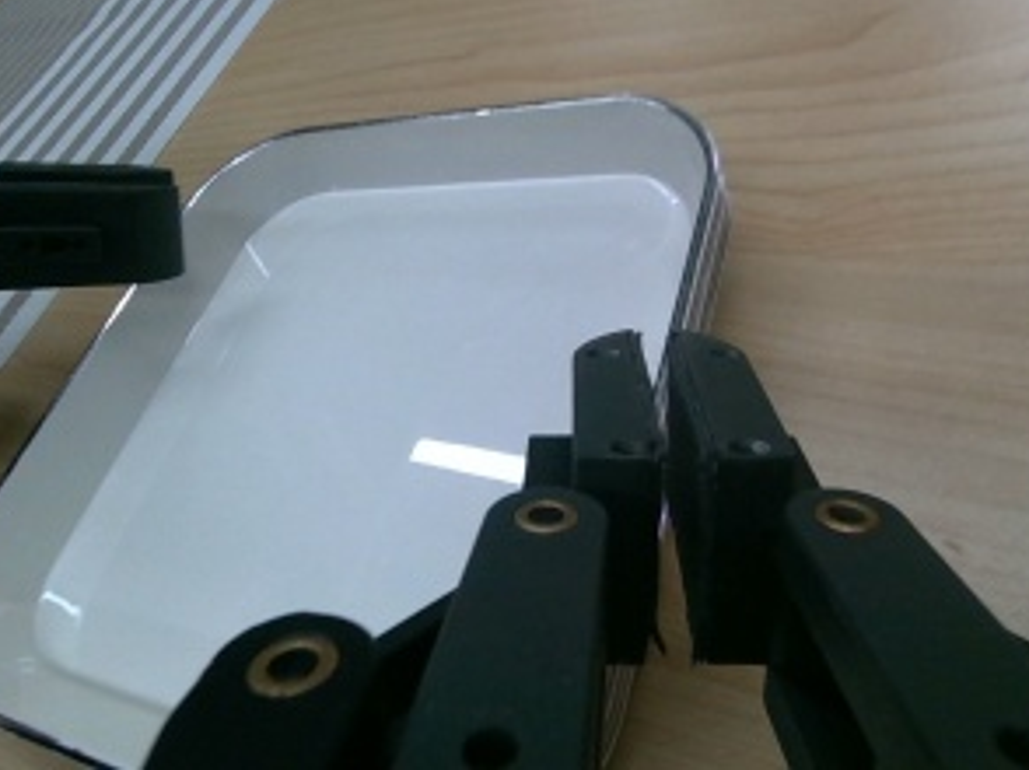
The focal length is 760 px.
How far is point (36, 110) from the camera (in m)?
0.38
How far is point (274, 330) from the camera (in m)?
0.21
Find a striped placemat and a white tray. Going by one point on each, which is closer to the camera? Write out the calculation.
Striped placemat: pixel (68, 82), depth ~ 38.4 cm
White tray: pixel (264, 470), depth ~ 18.6 cm
Comparison: 18.6 < 38.4
Closer to the camera: white tray
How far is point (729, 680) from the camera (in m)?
0.13
